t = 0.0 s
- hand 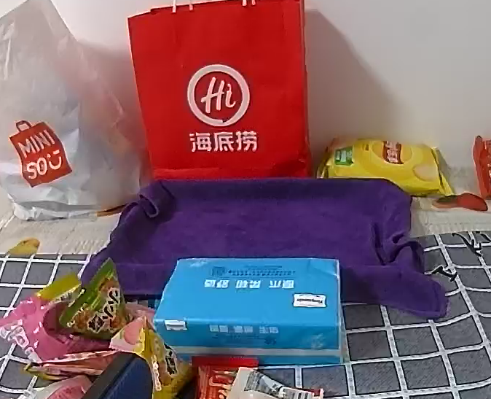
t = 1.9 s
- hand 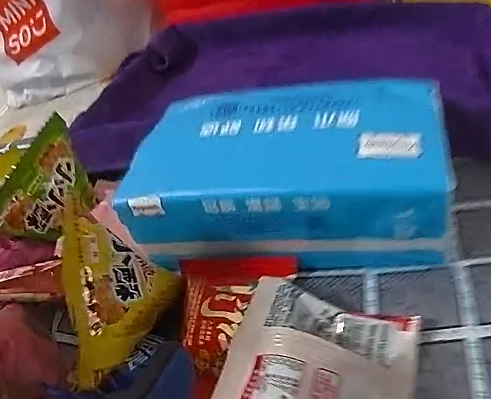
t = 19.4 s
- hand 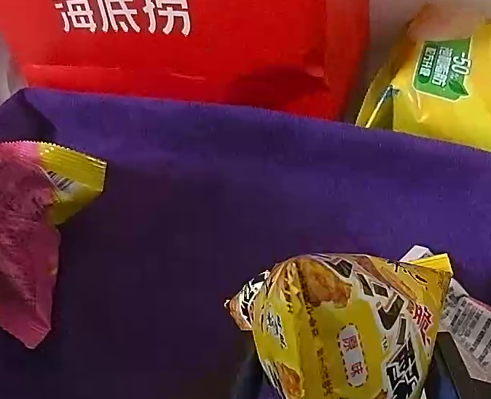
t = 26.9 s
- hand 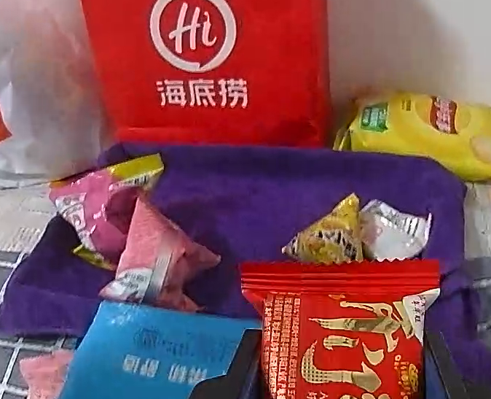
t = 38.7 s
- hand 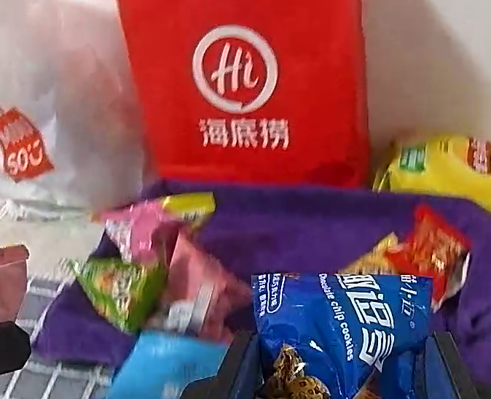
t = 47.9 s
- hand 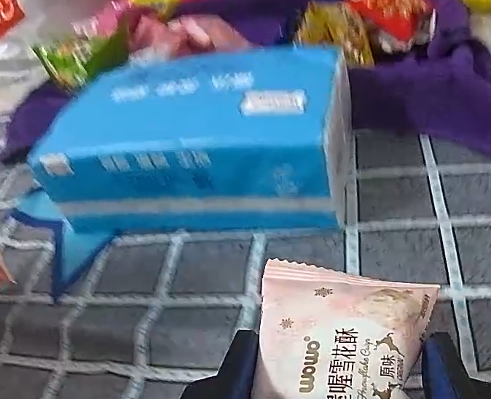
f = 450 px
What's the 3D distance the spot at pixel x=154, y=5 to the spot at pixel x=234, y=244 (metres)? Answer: 0.243 m
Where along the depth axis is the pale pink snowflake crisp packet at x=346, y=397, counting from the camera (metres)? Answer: 0.096 m
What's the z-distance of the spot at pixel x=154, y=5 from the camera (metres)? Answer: 0.350 m
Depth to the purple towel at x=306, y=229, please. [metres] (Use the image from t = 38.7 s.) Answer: 0.426 m
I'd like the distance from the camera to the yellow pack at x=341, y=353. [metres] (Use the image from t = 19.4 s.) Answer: 0.079 m
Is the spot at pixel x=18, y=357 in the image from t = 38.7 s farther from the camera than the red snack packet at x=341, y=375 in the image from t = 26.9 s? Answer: Yep
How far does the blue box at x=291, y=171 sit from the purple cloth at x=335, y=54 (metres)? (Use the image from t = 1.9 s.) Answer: 0.235 m
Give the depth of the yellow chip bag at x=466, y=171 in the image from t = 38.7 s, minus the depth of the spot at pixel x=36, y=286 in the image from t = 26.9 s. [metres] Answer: 0.088 m
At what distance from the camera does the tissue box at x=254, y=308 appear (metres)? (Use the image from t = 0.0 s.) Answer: 0.353 m
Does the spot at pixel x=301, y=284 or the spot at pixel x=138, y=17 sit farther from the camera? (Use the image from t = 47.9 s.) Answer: The spot at pixel x=138, y=17
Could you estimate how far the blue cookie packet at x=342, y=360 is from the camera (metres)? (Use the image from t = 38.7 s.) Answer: 0.103 m
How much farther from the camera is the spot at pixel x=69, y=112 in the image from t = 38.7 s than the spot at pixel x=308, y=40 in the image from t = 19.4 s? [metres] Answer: 0.265 m
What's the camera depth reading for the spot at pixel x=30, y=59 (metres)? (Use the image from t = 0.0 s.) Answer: 0.519 m
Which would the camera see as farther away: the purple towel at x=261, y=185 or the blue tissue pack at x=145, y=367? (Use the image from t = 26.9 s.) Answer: The purple towel
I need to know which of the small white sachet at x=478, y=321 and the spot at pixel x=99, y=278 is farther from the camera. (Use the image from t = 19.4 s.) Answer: The spot at pixel x=99, y=278
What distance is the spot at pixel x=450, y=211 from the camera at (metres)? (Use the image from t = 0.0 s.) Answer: 0.556 m
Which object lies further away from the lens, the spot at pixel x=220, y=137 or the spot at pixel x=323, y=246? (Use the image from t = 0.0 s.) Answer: The spot at pixel x=220, y=137
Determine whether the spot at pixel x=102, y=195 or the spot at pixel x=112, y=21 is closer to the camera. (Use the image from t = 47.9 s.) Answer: The spot at pixel x=102, y=195
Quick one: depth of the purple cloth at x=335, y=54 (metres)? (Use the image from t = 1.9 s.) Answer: 0.381 m
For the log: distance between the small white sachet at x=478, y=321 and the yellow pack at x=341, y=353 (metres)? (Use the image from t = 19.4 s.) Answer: 0.099 m
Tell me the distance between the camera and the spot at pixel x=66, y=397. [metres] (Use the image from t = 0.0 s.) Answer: 0.287 m
